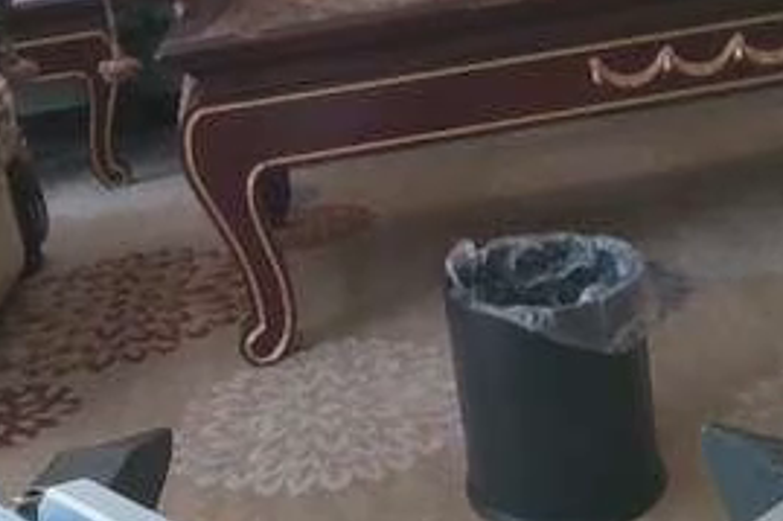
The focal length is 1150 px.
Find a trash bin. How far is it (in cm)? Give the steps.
Location: (554, 432)
Edge pixels: (457, 390), (649, 379)
Apparent span = √((649 - 457)² + (390 - 379)²) = 192 px
Actual span ≈ 20.4 cm
Depth = focal length × actual span / apparent span = 1150 × 20.4 / 192 = 122.2 cm
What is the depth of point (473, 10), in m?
1.63
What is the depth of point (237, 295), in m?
2.08
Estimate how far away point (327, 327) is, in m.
1.88
